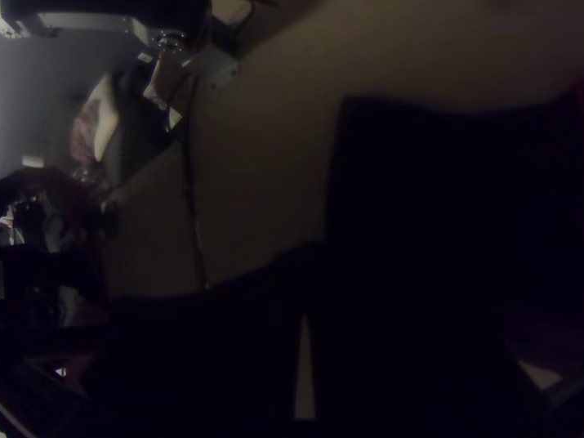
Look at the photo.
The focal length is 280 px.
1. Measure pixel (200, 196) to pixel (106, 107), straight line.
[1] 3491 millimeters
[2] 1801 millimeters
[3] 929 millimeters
2
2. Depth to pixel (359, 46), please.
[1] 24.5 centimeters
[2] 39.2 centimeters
1
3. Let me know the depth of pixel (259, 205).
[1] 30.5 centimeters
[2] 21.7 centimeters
1
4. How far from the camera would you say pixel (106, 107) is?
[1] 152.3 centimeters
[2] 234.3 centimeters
1
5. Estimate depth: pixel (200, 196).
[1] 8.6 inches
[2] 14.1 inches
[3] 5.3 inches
2
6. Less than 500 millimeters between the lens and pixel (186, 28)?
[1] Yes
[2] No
1
